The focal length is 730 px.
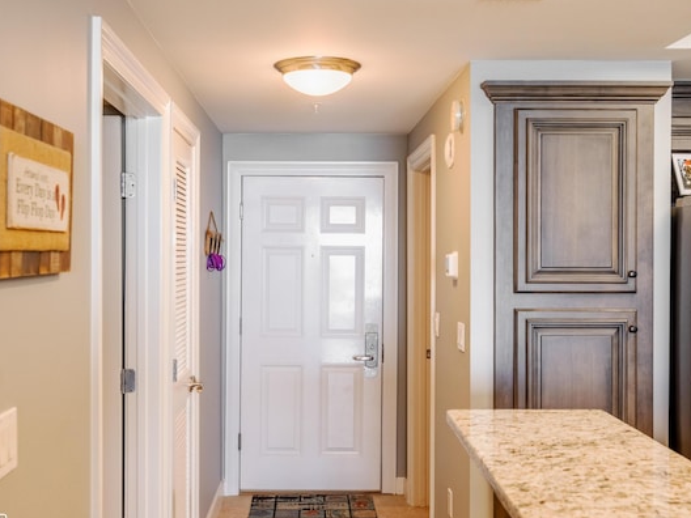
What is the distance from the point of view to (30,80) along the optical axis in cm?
140

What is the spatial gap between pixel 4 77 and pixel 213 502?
3318mm

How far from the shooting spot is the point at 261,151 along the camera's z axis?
450 centimetres

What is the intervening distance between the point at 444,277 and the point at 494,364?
0.70 metres

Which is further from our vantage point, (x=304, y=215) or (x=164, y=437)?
(x=304, y=215)

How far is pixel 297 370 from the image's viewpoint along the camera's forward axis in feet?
14.9

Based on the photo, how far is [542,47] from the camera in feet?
8.69

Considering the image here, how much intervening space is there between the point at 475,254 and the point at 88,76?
1.62 meters

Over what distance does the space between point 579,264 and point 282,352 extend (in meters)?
2.22

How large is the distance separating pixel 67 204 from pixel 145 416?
139 centimetres

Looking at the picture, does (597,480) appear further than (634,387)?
No

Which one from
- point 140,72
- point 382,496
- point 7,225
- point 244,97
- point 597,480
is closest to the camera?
point 7,225

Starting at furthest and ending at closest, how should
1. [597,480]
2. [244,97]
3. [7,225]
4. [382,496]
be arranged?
[382,496], [244,97], [597,480], [7,225]

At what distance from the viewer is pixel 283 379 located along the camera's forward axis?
14.9ft

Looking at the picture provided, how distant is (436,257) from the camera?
361 centimetres

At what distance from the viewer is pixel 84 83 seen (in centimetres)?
174

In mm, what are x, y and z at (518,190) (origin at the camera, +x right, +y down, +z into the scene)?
(669, -265, 2816)

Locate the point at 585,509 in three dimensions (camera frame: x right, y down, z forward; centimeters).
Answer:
(42, 43, 126)

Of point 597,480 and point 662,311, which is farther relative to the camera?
point 662,311

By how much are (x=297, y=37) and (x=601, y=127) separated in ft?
4.05

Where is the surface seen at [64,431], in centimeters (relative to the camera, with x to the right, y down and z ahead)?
(-62, 38, 160)

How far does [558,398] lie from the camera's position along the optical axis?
284cm

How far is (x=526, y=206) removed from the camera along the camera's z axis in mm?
2820
